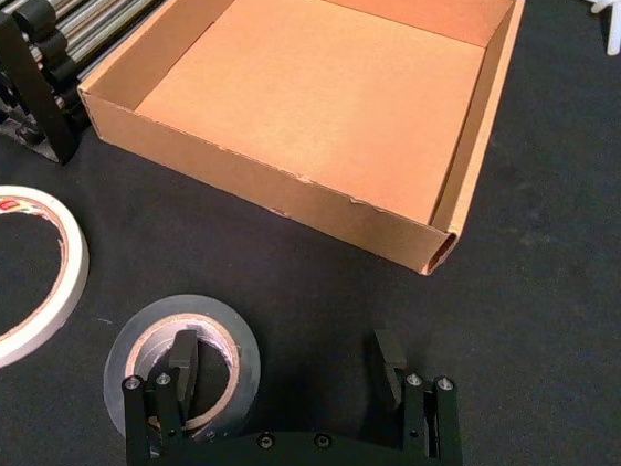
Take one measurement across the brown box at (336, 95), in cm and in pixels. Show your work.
Real size ≈ 20.2 cm
Edges: (130, 35), (487, 140)
Apparent size = √((487 - 130)² + (140 - 35)²) = 372 px
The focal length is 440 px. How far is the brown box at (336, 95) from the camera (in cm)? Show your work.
Depth = focal length · real size / apparent size = 440 · 20.2 / 372 = 23.9 cm
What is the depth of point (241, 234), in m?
0.22
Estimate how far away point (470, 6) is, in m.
0.29
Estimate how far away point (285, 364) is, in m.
0.19
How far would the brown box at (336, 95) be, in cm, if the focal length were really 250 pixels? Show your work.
Depth = focal length · real size / apparent size = 250 · 20.2 / 372 = 13.6 cm
